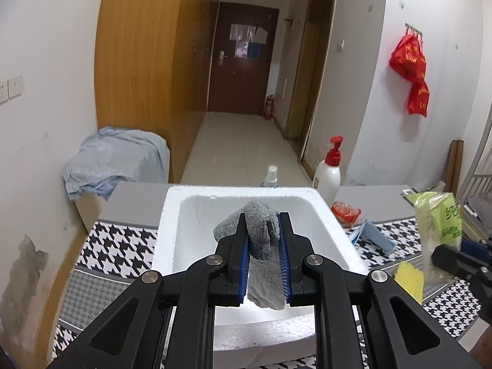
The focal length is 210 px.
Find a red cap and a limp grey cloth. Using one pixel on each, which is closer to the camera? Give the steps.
Red cap: pixel (333, 155), depth ~ 36.2 cm
Limp grey cloth: pixel (264, 287), depth ~ 10.8 cm
Comparison: 10.8 < 36.2
Answer: limp grey cloth
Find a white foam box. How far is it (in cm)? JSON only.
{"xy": [251, 335], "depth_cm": 10.0}
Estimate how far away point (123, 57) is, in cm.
99.0
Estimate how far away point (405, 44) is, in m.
1.03
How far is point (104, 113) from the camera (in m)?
1.13
